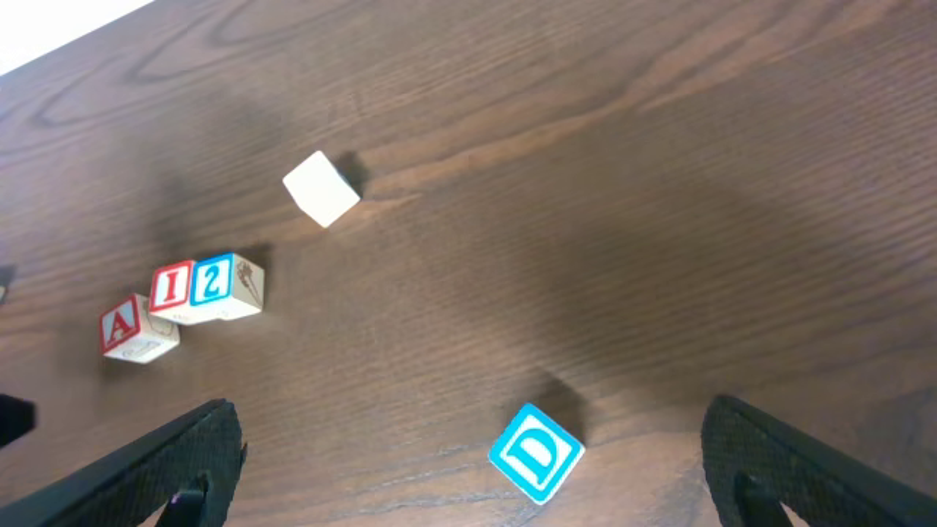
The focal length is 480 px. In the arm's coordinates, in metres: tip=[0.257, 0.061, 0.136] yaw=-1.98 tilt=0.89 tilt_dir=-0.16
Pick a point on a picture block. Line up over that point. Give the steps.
Picture block: at (226, 275)
Spot straight below the gripper: (546, 455)
Offset right in the image ≈ -0.182 m
Offset up in the image ≈ 0.098 m
Image right, in the arm's axes = (cos(yaw), sin(yaw)) = (cos(-1.98), sin(-1.98)) = (-0.398, -0.917)
Image up, in the arm's axes = (-sin(yaw), cos(yaw)) = (0.917, -0.398)
Move = offset right × image right + offset up × image up = -0.182 × (-0.398, -0.917) + 0.098 × (0.917, -0.398) = (0.162, 0.128) m
Target = tip + move = (0.257, 0.061) + (0.162, 0.128) = (0.419, 0.189) m
Distance to move = √(0.162² + 0.128²) = 0.206 m
Already lined up (within 0.02 m)? 0.206 ≥ 0.02, so no
